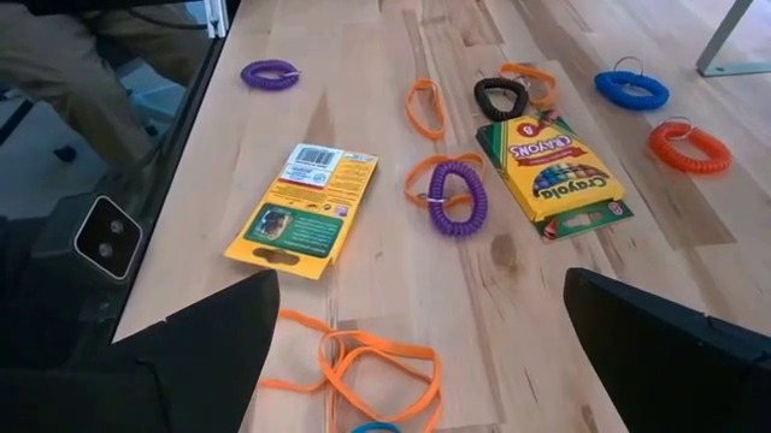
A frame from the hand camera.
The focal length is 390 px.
Query: If you stood in front of the camera facing into its lens, which hand would be on the side of the yellow-and-green crayon box seen at x=558, y=178: left or right?
Result: left
Query: For someone looking through this camera's viewfinder, is the yellow-and-green crayon box seen at x=558, y=178 on their right or left?
Result: right
